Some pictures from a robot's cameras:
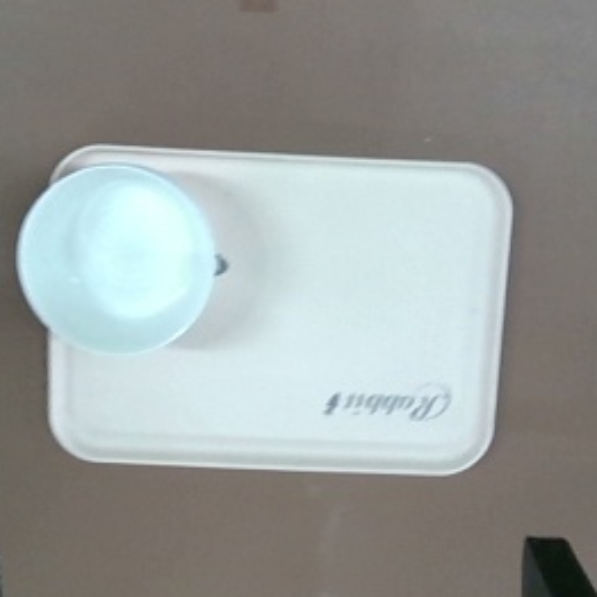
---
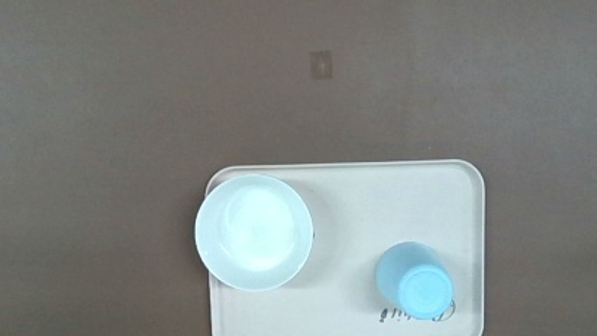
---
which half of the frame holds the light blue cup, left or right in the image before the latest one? left
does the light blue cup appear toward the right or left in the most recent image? right
